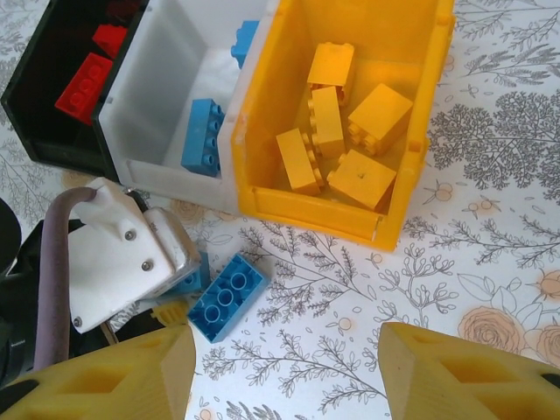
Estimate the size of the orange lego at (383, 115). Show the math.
Physical span ≈ 4.8 cm
Edge pixels: (357, 144), (402, 96)
Span in pixels = √((402 - 357)² + (144 - 96)²) = 66 px
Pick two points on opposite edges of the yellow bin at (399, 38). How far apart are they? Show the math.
Physical span ≈ 12.0 cm
Edge pixels: (251, 82), (426, 127)
Span in pixels = √((426 - 251)² + (127 - 82)²) = 181 px
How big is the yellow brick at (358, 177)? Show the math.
Physical span ≈ 3.8 cm
Edge pixels: (338, 167), (385, 191)
Span in pixels = √((385 - 338)² + (191 - 167)²) = 53 px
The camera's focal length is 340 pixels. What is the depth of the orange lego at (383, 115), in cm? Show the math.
Distance from the camera = focal length · physical span / span in pixels = 340 · 4.8 / 66 = 24.7 cm
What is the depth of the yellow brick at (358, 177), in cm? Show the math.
Distance from the camera = focal length · physical span / span in pixels = 340 · 3.8 / 53 = 24.4 cm
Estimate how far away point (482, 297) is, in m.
0.24
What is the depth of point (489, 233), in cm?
24.6
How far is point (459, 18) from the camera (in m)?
0.30
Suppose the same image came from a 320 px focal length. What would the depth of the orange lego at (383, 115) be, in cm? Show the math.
Distance from the camera = focal length · physical span / span in pixels = 320 · 4.8 / 66 = 23.3 cm
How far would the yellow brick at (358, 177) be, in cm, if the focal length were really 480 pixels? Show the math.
Distance from the camera = focal length · physical span / span in pixels = 480 · 3.8 / 53 = 34.4 cm
